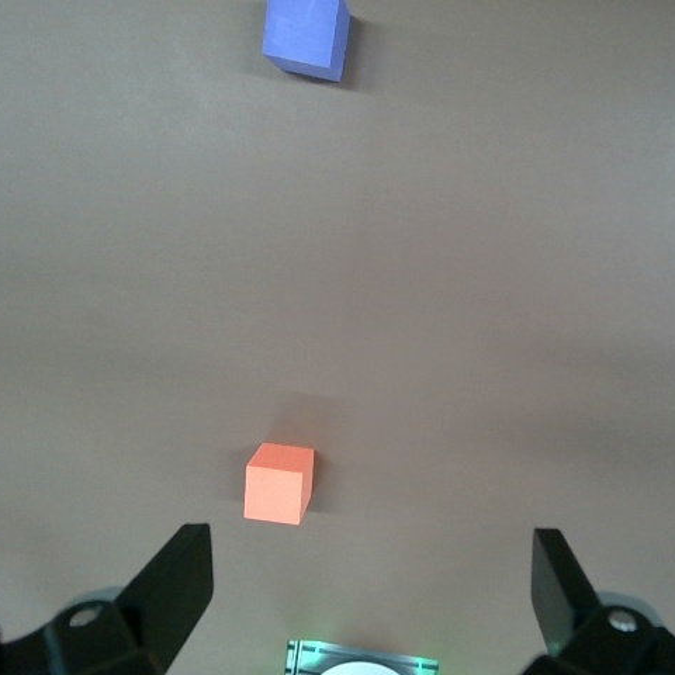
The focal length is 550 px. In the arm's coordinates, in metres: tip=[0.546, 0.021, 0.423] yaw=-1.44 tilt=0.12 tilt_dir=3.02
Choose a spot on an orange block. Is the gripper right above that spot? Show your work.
Orange block: at (279, 470)
Going straight down, the gripper lands at: (411, 301)
Gap right in the picture ≈ -0.138 m
Gap up in the picture ≈ -0.169 m
Picture right, in the arm's axes = (cos(yaw), sin(yaw)) = (cos(-1.44), sin(-1.44)) = (0.130, -0.991)
Picture up, in the arm's axes = (-sin(yaw), cos(yaw)) = (0.991, 0.130)
Move = gap right × picture right + gap up × picture up = -0.138 × (0.130, -0.991) + (-0.169) × (0.991, 0.130) = (-0.185, 0.115) m
New position = tip + move = (0.546, 0.021) + (-0.185, 0.115) = (0.361, 0.136) m
Length of the move = √((-0.185)² + 0.115²) = 0.218 m
Lined up (within 0.02 m)? 0.218 ≥ 0.02, so no
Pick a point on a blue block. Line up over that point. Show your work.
Blue block: at (304, 42)
Going straight down, the gripper lands at: (411, 301)
Gap right in the picture ≈ -0.088 m
Gap up in the picture ≈ 0.235 m
Picture right, in the arm's axes = (cos(yaw), sin(yaw)) = (cos(-1.44), sin(-1.44)) = (0.130, -0.991)
Picture up, in the arm's axes = (-sin(yaw), cos(yaw)) = (0.991, 0.130)
Move = gap right × picture right + gap up × picture up = -0.088 × (0.130, -0.991) + 0.235 × (0.991, 0.130) = (0.221, 0.118) m
New position = tip + move = (0.546, 0.021) + (0.221, 0.118) = (0.767, 0.139) m
Length of the move = √(0.221² + 0.118²) = 0.251 m
Lined up already (within 0.02 m)? 0.251 ≥ 0.02, so no
